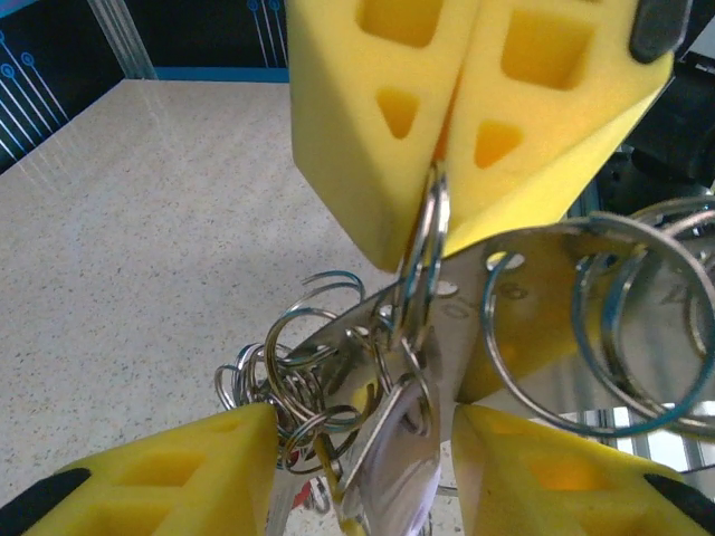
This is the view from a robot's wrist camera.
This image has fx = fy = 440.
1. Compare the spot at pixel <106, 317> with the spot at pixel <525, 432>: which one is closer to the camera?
the spot at pixel <525, 432>
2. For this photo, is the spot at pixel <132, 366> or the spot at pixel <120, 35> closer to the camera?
the spot at pixel <132, 366>
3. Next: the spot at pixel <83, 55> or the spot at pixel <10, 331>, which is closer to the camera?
the spot at pixel <10, 331>
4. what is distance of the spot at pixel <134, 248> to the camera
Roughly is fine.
449mm
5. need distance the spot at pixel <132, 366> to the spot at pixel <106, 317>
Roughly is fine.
67mm
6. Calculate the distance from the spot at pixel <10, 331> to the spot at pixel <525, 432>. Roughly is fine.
468mm
